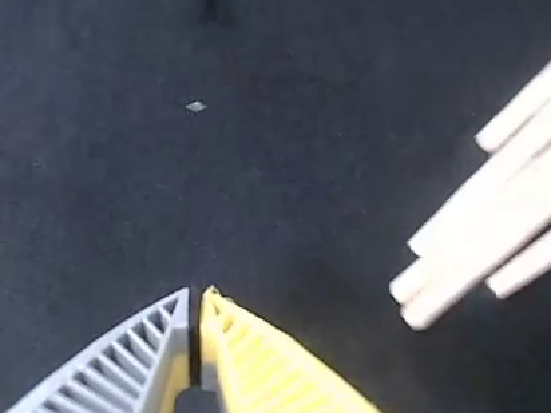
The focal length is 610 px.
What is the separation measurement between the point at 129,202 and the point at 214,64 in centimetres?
4.8

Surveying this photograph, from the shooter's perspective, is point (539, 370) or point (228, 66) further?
point (228, 66)

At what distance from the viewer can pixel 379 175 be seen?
0.532 feet

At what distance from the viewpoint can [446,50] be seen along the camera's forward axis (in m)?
0.169

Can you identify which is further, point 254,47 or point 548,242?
point 254,47

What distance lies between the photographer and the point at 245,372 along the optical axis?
0.350 feet

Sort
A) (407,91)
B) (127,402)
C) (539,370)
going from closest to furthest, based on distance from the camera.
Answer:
(127,402)
(539,370)
(407,91)

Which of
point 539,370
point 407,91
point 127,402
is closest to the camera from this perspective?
point 127,402

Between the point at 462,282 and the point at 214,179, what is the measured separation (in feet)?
0.228

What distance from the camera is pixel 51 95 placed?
187 millimetres

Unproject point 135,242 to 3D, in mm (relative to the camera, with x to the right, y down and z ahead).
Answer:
(-39, 10, 168)

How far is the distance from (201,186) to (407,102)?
0.197ft

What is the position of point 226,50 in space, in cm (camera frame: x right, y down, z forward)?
(-1.5, -4.6, 18.0)

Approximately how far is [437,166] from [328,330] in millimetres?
51

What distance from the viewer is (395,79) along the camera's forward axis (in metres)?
0.169

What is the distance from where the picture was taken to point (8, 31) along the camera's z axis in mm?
197

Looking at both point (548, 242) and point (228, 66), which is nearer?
point (548, 242)

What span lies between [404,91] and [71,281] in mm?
106

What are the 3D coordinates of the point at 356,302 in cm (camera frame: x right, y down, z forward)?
(2.0, 2.4, 15.4)

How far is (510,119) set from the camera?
160 millimetres

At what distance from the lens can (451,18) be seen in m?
0.171

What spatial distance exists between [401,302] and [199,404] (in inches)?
2.22

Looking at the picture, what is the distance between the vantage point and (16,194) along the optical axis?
7.05 inches
